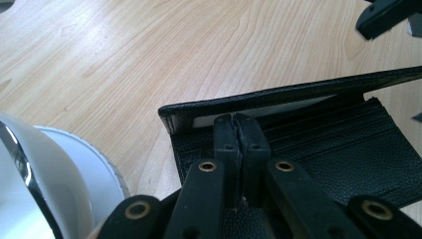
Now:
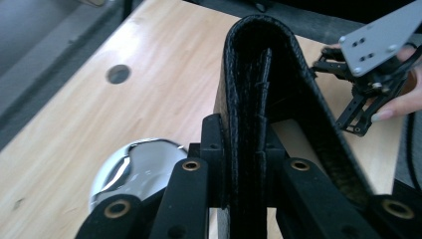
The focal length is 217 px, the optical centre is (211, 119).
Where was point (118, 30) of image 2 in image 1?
out of view
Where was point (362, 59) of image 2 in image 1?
out of view
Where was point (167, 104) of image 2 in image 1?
[73, 57]
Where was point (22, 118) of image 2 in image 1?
out of view
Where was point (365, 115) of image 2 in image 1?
moved
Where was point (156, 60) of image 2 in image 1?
out of view
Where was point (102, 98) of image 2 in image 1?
out of view
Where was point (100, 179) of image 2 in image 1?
out of view
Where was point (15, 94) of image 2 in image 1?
out of view
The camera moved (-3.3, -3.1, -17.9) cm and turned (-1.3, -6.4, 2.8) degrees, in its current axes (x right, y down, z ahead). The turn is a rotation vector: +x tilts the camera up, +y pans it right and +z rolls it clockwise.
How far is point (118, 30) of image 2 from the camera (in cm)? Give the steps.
In image 1: out of view, so can't triangulate
Depth ≈ 49.2 cm
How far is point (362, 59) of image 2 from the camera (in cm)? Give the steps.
In image 1: out of view, so can't triangulate
Depth ≈ 24.0 cm
